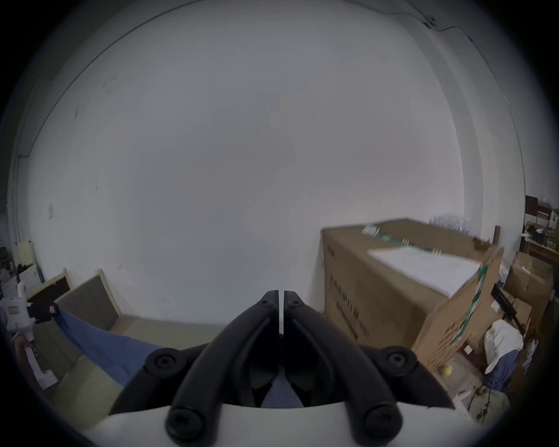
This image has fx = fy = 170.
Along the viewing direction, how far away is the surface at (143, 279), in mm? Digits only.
753
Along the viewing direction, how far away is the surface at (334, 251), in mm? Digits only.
622
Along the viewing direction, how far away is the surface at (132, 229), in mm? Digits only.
697
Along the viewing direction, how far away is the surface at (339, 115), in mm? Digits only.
669
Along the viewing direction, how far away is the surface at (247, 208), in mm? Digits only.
727
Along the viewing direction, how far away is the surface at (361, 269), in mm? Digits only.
407
